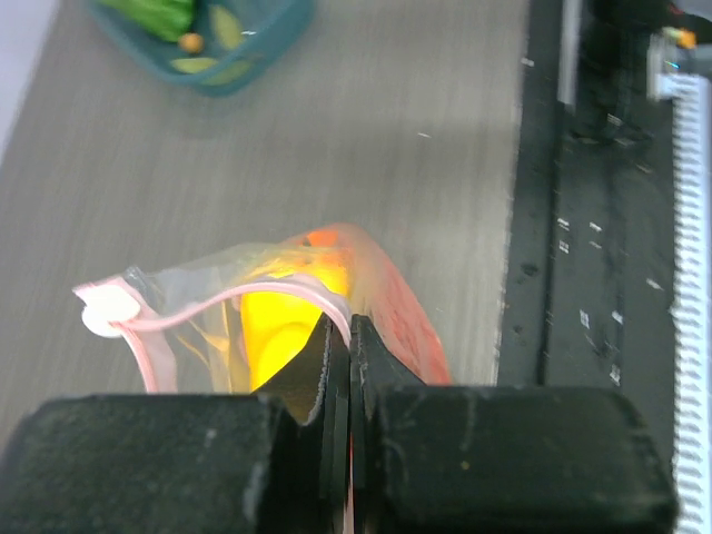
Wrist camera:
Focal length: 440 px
Q1. Straight-line distance, the spot at (261, 66) to the spot at (223, 159)? In centimetres, please.
A1. Approximately 12.6 cm.

Q2. distance from camera to the spot at (261, 66)? In centimetres, please.
A2. Approximately 53.6 cm.

Q3. How much further from the camera does the spot at (152, 109) appear to be than the spot at (437, 249)? In centimetres, please.
A3. Approximately 13.8 cm.

Q4. What is the depth value of the spot at (166, 179)? In centimetres, please.
A4. Approximately 54.3 cm.

